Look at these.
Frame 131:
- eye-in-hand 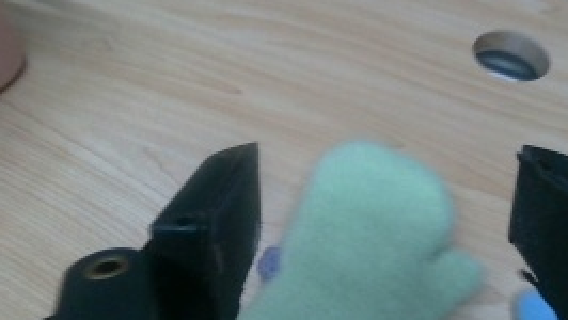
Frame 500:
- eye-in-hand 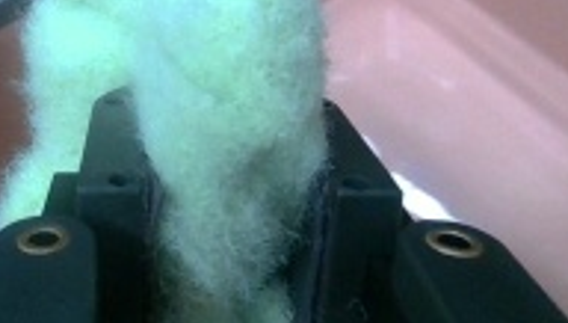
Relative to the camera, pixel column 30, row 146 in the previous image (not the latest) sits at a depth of 0.258 metres.
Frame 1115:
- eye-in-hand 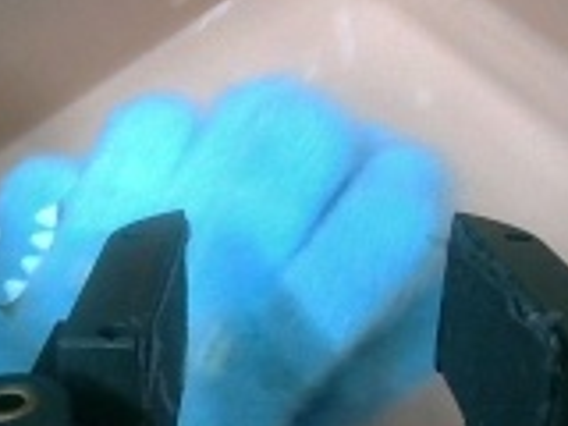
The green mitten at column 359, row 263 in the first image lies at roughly 0.187 metres from the camera.
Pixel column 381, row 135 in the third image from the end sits 0.251 metres from the camera.
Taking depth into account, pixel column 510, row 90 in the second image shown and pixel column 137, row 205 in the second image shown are 0.233 metres apart.
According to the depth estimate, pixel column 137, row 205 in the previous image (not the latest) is 0.071 metres from the camera.
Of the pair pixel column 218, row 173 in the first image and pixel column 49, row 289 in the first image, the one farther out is pixel column 49, row 289 in the first image.
